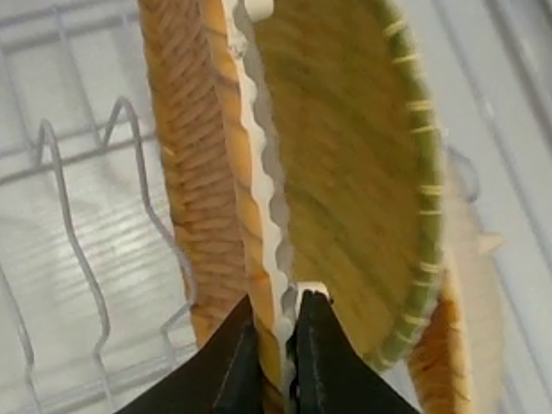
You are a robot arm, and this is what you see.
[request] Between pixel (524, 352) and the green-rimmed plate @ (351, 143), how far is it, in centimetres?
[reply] around 21.4 centimetres
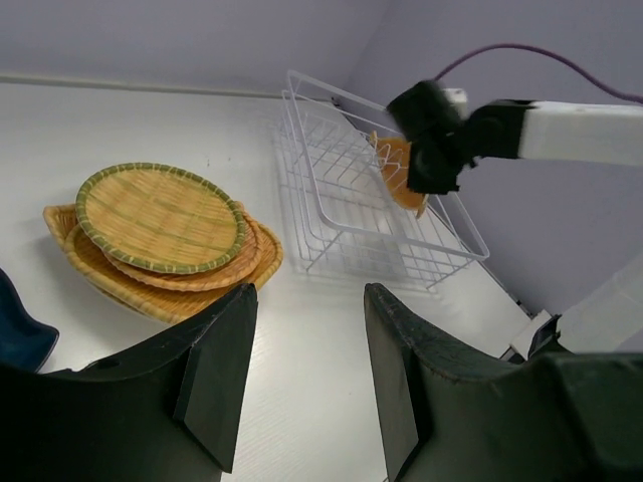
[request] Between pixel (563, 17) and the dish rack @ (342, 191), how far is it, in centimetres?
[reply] around 49.5 centimetres
